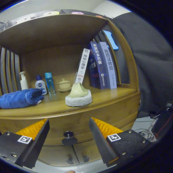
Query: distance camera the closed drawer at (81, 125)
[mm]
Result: Maybe 178 millimetres.
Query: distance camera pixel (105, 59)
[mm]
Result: Maybe 324 millimetres.
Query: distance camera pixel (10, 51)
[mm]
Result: Maybe 253 millimetres.
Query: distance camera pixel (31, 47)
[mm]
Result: Maybe 357 millimetres.
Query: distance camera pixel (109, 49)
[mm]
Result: Maybe 333 millimetres.
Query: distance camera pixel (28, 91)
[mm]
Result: Maybe 215 millimetres.
